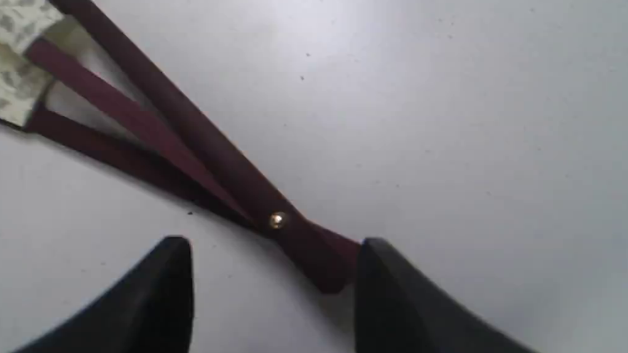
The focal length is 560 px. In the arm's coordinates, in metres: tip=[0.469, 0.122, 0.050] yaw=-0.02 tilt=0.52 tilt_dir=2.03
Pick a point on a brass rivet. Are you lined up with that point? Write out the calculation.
Brass rivet: pixel (276, 220)
Going straight down, the gripper lands at: (319, 258)
Error right in the picture ≈ -0.014 m
Error up in the picture ≈ 0.012 m
Picture right, in the arm's axes = (cos(yaw), sin(yaw)) = (cos(-0.02), sin(-0.02)) = (1.000, -0.020)
Picture up, in the arm's axes = (-sin(yaw), cos(yaw)) = (0.020, 1.000)
Move = error right × picture right + error up × picture up = -0.014 × (1.000, -0.020) + 0.012 × (0.020, 1.000) = (-0.014, 0.012) m
Goal = tip + move = (0.469, 0.122) + (-0.014, 0.012) = (0.455, 0.134) m
Length of the move = √((-0.014)² + 0.012²) = 0.018 m
Lined up (within 0.02 m)? 0.018 < 0.02, so yes
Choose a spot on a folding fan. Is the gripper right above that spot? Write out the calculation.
Folding fan: pixel (150, 126)
Going straight down, the gripper lands at: (319, 258)
Error right in the picture ≈ -0.060 m
Error up in the picture ≈ 0.044 m
Picture right, in the arm's axes = (cos(yaw), sin(yaw)) = (cos(-0.02), sin(-0.02)) = (1.000, -0.020)
Picture up, in the arm's axes = (-sin(yaw), cos(yaw)) = (0.020, 1.000)
Move = error right × picture right + error up × picture up = -0.060 × (1.000, -0.020) + 0.044 × (0.020, 1.000) = (-0.059, 0.045) m
Goal = tip + move = (0.469, 0.122) + (-0.059, 0.045) = (0.410, 0.167) m
Length of the move = √((-0.059)² + 0.045²) = 0.074 m
Lined up (within 0.02 m)? 0.074 ≥ 0.02, so no
